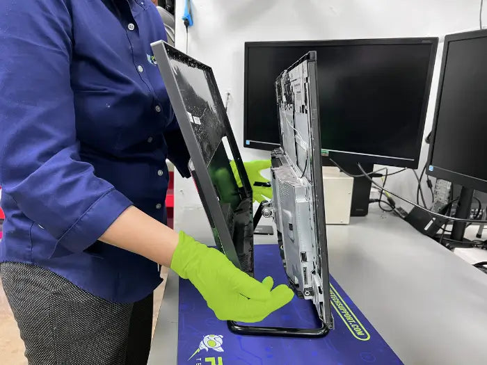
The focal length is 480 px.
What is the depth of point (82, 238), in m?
0.659
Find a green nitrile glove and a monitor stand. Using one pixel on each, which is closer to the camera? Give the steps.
Green nitrile glove: at (226, 283), depth ~ 70.0 cm
Monitor stand: at (275, 330), depth ~ 77.9 cm
Compare the depths: 70.0 < 77.9
Closer: green nitrile glove
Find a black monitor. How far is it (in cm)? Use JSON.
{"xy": [349, 96], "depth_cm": 118.8}
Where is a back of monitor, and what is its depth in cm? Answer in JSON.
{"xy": [300, 185], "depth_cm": 73.0}
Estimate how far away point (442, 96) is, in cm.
101.0
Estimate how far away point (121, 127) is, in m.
0.770
